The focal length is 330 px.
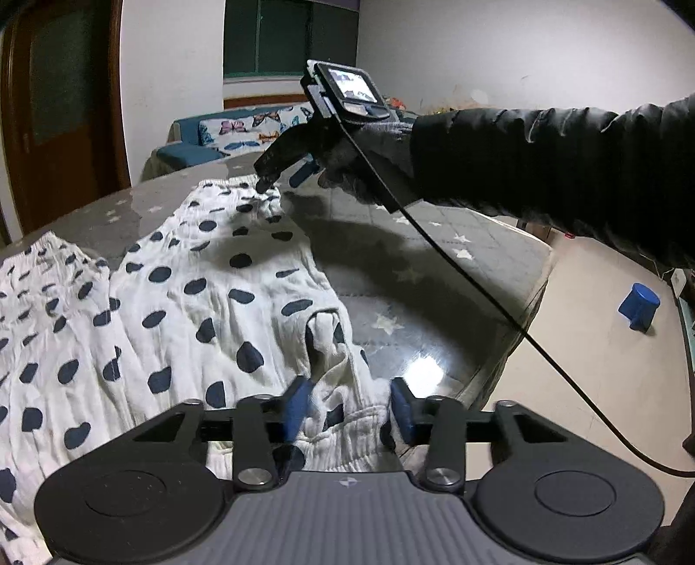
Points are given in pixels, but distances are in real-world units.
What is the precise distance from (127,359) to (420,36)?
3.74 m

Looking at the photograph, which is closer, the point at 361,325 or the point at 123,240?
the point at 361,325

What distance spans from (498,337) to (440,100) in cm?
336.0

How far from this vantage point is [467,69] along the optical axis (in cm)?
231.9

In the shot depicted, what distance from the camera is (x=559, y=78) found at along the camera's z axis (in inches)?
69.36

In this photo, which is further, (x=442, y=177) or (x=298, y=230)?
(x=298, y=230)

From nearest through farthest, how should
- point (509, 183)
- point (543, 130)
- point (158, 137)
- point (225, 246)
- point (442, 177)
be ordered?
point (543, 130), point (509, 183), point (442, 177), point (225, 246), point (158, 137)

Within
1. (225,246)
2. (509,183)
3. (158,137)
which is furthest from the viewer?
(158,137)

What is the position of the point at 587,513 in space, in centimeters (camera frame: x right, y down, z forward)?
(4.5, 3.9, 3.8)

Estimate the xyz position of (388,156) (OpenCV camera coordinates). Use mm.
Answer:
(38, -148, 292)

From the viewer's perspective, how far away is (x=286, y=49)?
8.227 feet

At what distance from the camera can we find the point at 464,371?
19.7 cm

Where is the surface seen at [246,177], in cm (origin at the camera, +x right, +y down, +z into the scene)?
(-17.0, -21.3, 48.1)

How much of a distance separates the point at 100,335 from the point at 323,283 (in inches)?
7.01

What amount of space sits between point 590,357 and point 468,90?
264.7 cm

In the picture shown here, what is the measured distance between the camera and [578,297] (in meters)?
1.57

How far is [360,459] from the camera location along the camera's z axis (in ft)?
0.42

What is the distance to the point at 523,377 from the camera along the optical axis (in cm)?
109.9

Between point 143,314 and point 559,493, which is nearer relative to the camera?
point 559,493

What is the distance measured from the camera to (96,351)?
0.559 feet

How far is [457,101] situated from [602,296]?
2.26 meters

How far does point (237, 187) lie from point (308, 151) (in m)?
0.18

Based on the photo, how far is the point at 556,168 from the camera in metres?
0.19
